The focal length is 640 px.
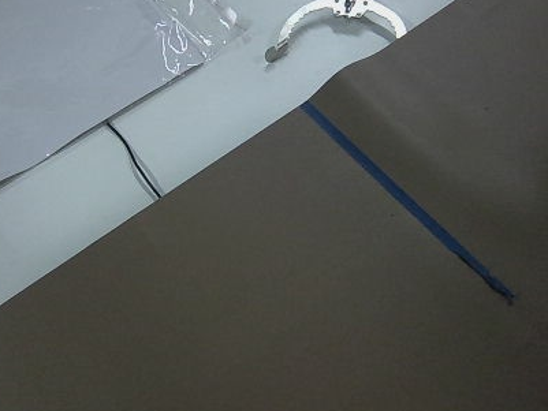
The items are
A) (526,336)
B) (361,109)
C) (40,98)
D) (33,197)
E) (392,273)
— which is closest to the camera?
(526,336)

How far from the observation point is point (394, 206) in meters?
0.545

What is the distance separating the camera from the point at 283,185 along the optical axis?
1.852ft

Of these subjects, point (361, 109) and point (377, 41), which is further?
point (377, 41)

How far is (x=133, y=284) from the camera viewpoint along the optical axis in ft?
1.741

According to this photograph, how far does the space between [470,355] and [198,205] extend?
0.824 feet

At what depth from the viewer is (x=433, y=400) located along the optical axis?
46.7 centimetres

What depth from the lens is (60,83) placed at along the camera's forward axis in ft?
2.533

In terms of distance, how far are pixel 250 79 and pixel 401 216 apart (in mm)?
306

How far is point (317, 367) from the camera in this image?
1.593 feet

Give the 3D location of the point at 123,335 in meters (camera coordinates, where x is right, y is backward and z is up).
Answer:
(-0.121, -0.511, -0.104)

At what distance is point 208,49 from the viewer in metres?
0.791

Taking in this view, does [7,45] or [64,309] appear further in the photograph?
[7,45]

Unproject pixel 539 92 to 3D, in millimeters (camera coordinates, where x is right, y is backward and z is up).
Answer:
(242, -588, 104)

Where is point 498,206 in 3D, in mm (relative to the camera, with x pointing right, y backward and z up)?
(185, -536, -1)

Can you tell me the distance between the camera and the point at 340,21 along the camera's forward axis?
0.796 meters

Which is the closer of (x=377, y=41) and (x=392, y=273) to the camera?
(x=392, y=273)

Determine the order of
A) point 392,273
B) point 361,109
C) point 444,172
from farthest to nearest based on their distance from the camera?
point 361,109, point 444,172, point 392,273

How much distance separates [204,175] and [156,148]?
0.558ft

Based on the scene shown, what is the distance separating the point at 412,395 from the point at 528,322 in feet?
0.341

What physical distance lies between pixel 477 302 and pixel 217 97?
0.395 metres

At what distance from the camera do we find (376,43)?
77.3 cm

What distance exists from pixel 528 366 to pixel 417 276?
10.0cm
